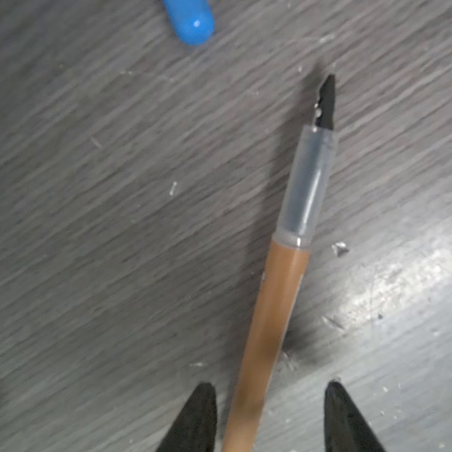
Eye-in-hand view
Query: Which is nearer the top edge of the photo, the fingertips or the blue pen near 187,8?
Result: The blue pen near 187,8.
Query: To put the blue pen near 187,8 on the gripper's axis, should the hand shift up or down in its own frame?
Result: Up.
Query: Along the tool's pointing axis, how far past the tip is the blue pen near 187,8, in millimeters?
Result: 26 mm.
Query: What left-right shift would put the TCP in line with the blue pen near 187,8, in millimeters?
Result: 19 mm to the left.
